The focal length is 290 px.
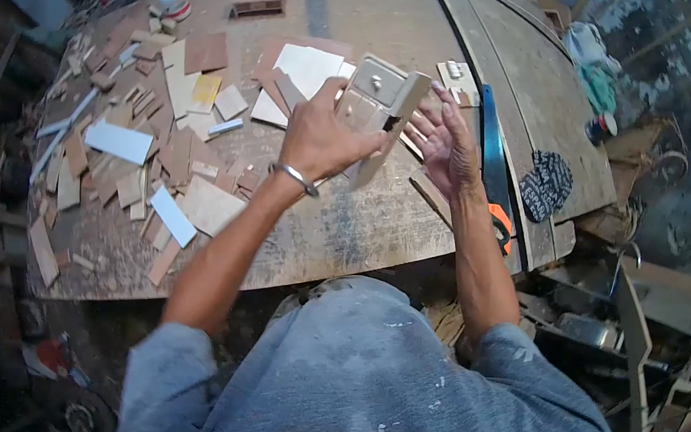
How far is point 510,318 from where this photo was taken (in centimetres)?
35.3

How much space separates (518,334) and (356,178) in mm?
299

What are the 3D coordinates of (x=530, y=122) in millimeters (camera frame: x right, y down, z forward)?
(676, -331, 866)

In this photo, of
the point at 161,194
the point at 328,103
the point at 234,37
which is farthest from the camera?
the point at 234,37

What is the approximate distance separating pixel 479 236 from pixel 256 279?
52.7 centimetres

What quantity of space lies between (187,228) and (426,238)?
619 mm

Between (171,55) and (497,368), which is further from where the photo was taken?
(171,55)

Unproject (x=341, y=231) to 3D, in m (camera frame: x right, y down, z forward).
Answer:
(-0.011, 0.039, 0.738)

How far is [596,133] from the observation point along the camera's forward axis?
0.94 meters

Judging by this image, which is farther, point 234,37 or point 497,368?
point 234,37

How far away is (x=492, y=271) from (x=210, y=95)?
812 mm

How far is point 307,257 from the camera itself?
0.71m

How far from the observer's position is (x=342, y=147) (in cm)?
29.9

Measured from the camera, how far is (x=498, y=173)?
31.13 inches

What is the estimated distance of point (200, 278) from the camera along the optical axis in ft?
0.91

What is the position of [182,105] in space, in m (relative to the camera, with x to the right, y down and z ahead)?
(-0.478, -0.314, 0.709)

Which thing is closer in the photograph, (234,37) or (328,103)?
(328,103)

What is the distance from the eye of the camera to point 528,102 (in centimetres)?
87.7

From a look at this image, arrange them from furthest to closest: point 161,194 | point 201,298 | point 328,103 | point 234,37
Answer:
point 234,37
point 161,194
point 328,103
point 201,298

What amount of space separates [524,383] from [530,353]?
54 mm

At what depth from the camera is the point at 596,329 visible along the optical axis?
2.754 ft

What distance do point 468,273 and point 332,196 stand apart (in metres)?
0.43

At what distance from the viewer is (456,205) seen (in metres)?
0.40
